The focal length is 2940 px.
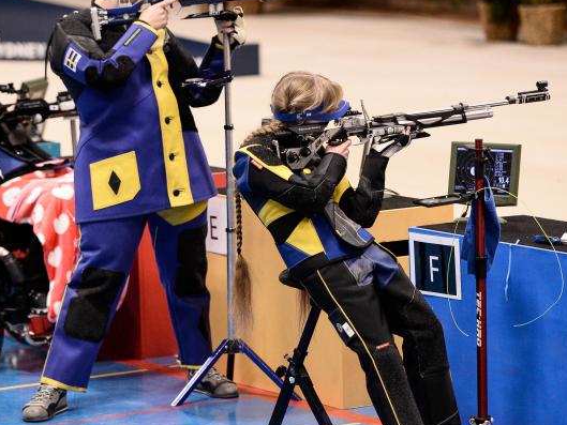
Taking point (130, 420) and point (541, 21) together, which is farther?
point (541, 21)

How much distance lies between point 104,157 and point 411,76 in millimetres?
19403

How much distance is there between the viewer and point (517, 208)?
58.7 feet

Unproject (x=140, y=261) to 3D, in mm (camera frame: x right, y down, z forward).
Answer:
(-629, 217, 12940)

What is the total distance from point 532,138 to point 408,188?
398cm

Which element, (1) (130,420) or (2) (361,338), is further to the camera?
(1) (130,420)

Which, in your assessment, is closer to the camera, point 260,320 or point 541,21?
point 260,320

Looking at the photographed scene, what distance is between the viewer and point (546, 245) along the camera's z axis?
9.58 metres

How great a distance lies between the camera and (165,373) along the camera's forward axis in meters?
12.6

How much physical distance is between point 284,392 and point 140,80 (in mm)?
1854

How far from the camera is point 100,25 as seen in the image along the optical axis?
11.0m

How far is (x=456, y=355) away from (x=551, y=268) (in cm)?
101

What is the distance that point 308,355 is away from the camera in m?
11.5

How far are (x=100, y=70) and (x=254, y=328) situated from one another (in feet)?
5.42

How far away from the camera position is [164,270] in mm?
11652

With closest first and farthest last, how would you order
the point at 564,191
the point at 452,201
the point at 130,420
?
the point at 452,201 < the point at 130,420 < the point at 564,191

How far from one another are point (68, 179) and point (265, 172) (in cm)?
347

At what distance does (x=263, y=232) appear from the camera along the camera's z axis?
11594 mm

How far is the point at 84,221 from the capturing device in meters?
11.1

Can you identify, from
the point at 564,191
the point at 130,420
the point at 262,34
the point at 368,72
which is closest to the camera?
the point at 130,420

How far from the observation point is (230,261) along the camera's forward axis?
11421mm

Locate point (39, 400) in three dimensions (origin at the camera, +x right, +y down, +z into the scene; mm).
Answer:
(-935, 722, 11226)

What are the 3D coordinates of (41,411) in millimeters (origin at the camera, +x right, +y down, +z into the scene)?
(-921, 758, 11156)
